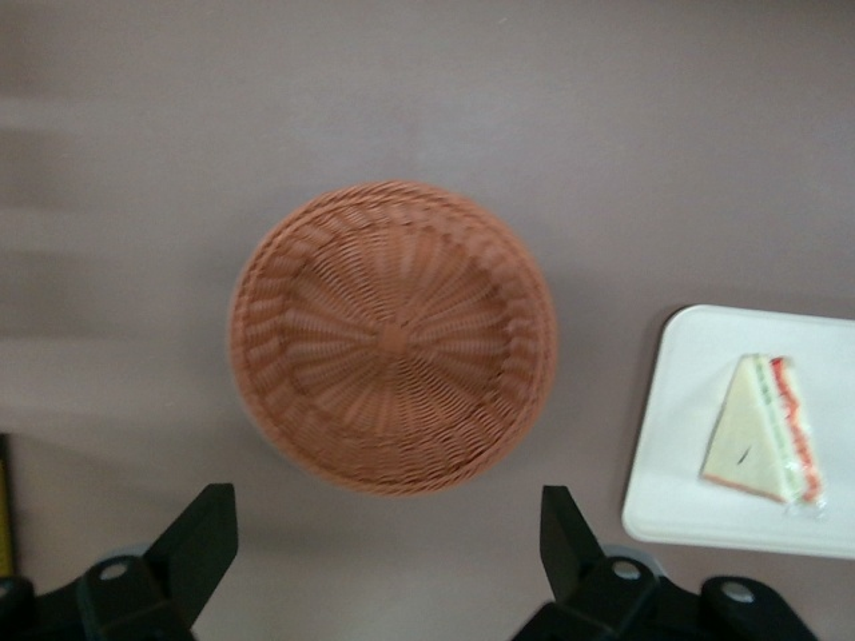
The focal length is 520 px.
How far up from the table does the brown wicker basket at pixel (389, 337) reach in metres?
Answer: 0.060 m
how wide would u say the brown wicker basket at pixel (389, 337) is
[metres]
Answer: 0.288 m
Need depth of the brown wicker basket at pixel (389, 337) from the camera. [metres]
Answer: 0.503 m
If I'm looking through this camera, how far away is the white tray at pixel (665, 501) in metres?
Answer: 0.565 m
